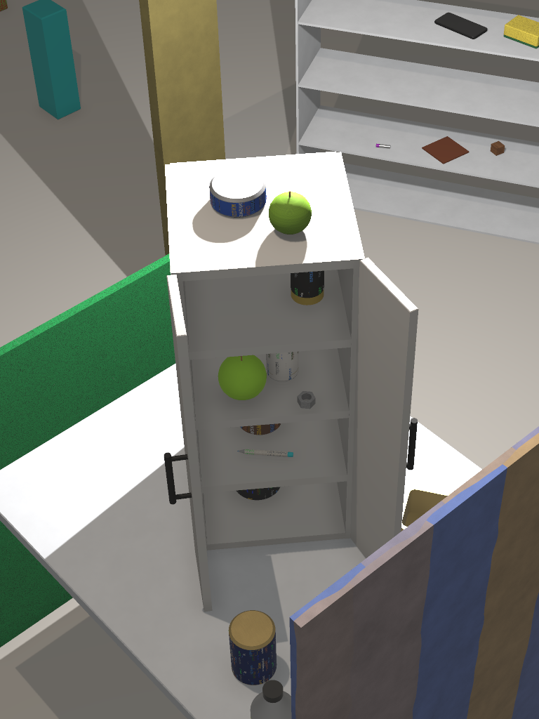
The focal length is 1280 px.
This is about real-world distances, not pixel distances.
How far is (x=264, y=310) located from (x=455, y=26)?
1.93 meters

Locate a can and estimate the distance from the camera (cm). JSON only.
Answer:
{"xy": [238, 192], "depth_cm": 188.6}

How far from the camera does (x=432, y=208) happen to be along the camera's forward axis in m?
4.05

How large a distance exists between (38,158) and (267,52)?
3.313ft

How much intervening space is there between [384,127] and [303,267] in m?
2.29

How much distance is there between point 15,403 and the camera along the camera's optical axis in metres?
2.53

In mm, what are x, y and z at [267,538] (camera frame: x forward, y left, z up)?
(2253, 3, -317)

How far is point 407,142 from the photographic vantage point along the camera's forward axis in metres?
3.95

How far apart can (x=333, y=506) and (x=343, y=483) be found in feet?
0.31

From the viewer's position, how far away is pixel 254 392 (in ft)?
6.66

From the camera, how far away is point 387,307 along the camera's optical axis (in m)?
1.80

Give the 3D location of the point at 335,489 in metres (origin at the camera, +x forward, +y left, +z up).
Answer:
(2.331, -0.120, -0.238)

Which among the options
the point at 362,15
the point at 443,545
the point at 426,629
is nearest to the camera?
the point at 443,545

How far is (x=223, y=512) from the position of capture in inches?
90.51

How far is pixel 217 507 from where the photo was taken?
2307mm

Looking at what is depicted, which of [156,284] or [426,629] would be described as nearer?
[426,629]

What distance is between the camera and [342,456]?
2.18 meters

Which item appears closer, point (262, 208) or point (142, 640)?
point (262, 208)
